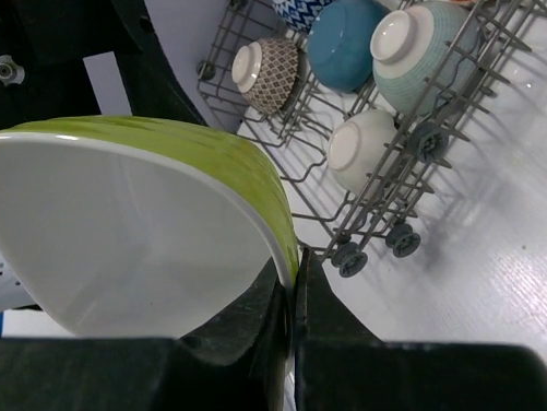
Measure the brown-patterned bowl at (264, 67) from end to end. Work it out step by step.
Real size ≈ 10.2 cm
Edge pixels: (258, 109), (270, 38)
Apparent size = sqrt((270 - 258)^2 + (109 - 38)^2) = 72 px
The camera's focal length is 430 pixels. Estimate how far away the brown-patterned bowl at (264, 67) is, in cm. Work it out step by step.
Distance from the camera = focal length * real size / apparent size = 430 * 10.2 / 72 = 60.9 cm
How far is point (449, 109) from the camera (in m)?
0.34
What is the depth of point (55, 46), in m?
0.22
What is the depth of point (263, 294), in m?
0.10
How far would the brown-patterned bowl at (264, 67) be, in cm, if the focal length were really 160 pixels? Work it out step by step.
Distance from the camera = focal length * real size / apparent size = 160 * 10.2 / 72 = 22.7 cm
